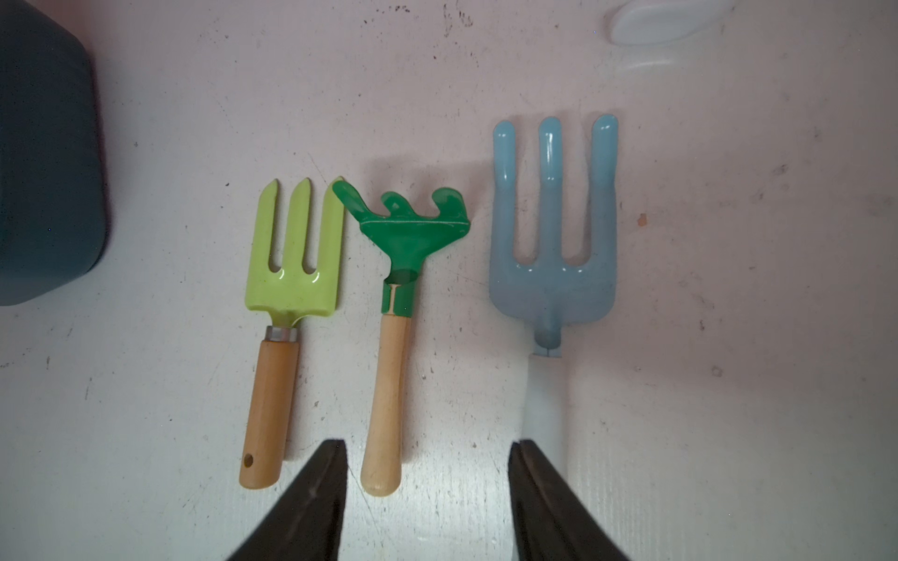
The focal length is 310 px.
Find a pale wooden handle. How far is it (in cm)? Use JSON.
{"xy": [278, 353], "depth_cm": 19.5}
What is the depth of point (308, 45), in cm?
23.6
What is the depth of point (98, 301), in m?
0.262
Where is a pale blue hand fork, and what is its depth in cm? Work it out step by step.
Location: (550, 293)
Edge pixels: (490, 294), (614, 295)
Size in the image = sqrt((614 - 490)**2 + (295 - 294)**2) = 124 px
Physical size ~ 6.3 cm
Distance = focal length * physical size / size in the image = 310 * 6.3 / 124 = 15.8 cm
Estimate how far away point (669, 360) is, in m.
0.160
